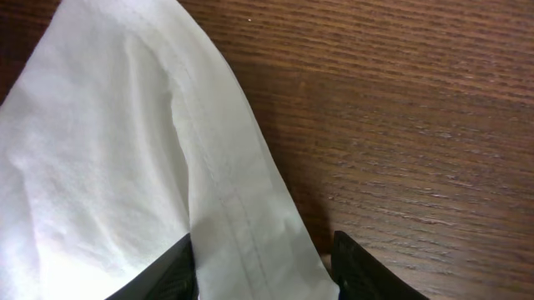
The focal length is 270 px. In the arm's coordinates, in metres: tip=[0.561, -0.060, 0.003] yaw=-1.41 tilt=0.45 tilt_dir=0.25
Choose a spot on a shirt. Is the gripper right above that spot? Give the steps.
Shirt: pixel (242, 217)
Going straight down, the gripper lands at: (265, 244)
Gap right in the image ≈ -0.009 m
Gap up in the image ≈ 0.009 m
Image right, in the arm's axes = (cos(yaw), sin(yaw)) = (cos(-1.41), sin(-1.41)) = (0.160, -0.987)
Image up, in the arm's axes = (-sin(yaw), cos(yaw)) = (0.987, 0.160)
Move = gap right * image right + gap up * image up = -0.009 * (0.160, -0.987) + 0.009 * (0.987, 0.160) = (0.007, 0.010) m
Target = tip + move = (0.561, -0.060) + (0.007, 0.010) = (0.568, -0.050) m
Distance to move = sqrt(0.007^2 + 0.010^2) = 0.012 m
Lined up (within 0.02 m)? 0.012 < 0.02, so yes
